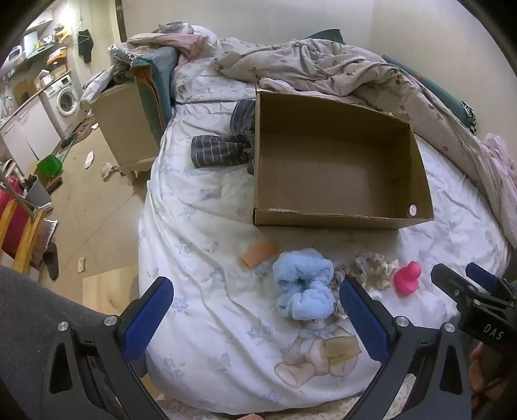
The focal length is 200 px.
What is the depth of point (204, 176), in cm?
35.5
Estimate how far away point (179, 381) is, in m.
0.172
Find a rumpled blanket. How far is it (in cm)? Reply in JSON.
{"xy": [323, 65], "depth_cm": 60.7}
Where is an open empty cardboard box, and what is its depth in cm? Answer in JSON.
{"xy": [339, 168], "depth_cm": 33.5}
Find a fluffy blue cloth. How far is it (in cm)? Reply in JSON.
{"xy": [304, 284], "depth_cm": 21.9}
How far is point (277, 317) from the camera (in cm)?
22.5
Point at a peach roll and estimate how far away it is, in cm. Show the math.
Location: (260, 252)
Edges: (243, 263), (274, 243)
Size in pixels = √((274 − 243)² + (263 − 243)²) = 37 px
Real size ≈ 5.2 cm
Depth = focal length × real size ÷ size in pixels = 200 × 5.2 ÷ 37 = 28.1 cm
